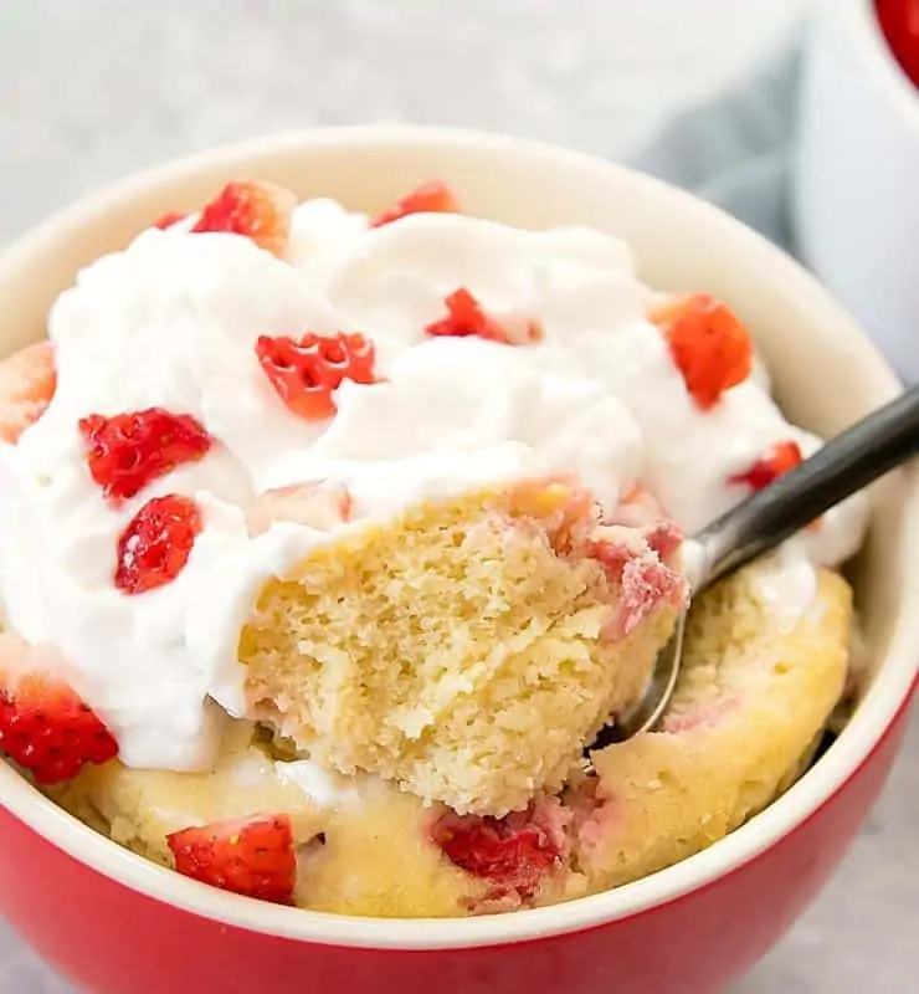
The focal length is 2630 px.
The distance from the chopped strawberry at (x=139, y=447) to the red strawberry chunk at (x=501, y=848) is 66 mm.
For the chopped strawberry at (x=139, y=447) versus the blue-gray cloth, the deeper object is the blue-gray cloth.
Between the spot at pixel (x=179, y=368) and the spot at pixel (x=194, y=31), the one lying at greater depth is the spot at pixel (x=194, y=31).
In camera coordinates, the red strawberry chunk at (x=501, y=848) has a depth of 309 mm.
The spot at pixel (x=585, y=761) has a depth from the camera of 316 mm.
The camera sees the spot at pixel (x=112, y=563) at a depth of 320 mm.
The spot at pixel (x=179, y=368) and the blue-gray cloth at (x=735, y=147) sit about 156 mm from each other.
